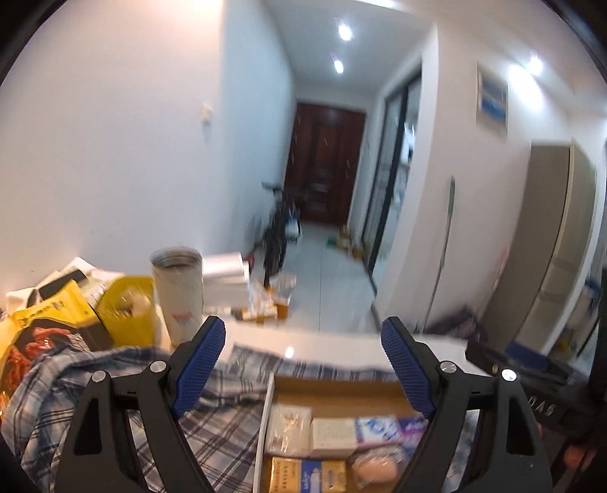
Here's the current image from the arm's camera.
I'm checking: the blue-grey plaid cloth at (213,424) further than 0.1 m from the camera?
Yep
distance from the yellow bag at (125,314) to the blue-grey plaid cloth at (213,424)?
Approx. 0.23 m
The yellow bag at (125,314) is how far from the camera?
Approx. 0.30 m
